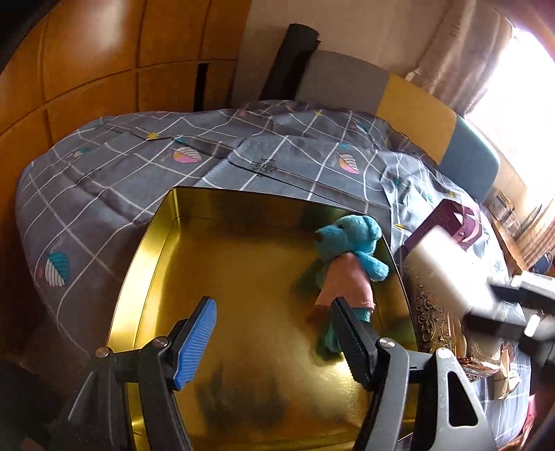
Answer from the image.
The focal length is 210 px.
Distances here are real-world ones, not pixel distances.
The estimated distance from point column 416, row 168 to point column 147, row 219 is 77.1 cm.
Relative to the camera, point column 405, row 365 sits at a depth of 6.2 cm.
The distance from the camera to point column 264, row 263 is 25.9 cm.
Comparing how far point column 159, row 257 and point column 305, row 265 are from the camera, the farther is point column 305, row 265.
